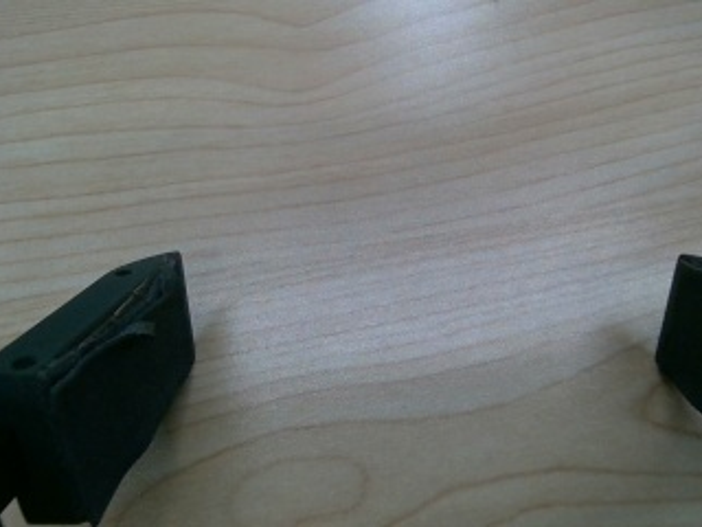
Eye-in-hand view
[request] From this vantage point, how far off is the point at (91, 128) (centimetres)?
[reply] Roughly 12.5 cm from the viewpoint.
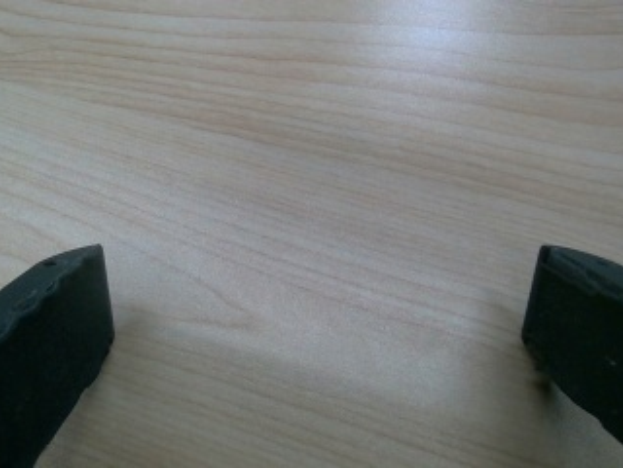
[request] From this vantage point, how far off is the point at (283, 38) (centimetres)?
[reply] Roughly 14.0 cm from the viewpoint.
